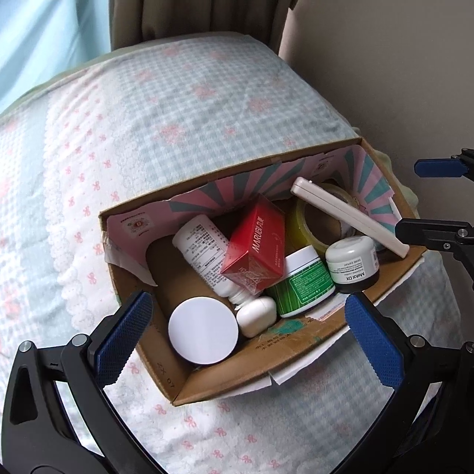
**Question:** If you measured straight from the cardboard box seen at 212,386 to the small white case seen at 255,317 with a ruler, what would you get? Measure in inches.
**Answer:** Approximately 3.3 in.

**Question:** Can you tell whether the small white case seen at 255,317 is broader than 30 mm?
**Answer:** yes

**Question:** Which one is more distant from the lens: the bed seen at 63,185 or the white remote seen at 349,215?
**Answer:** The bed is farther.

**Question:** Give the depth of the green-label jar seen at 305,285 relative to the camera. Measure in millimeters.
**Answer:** The camera is 209 mm from the green-label jar seen at 305,285.

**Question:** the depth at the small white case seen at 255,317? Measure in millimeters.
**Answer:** Roughly 211 mm from the viewpoint.

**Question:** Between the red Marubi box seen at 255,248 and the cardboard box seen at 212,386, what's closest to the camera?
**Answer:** the cardboard box

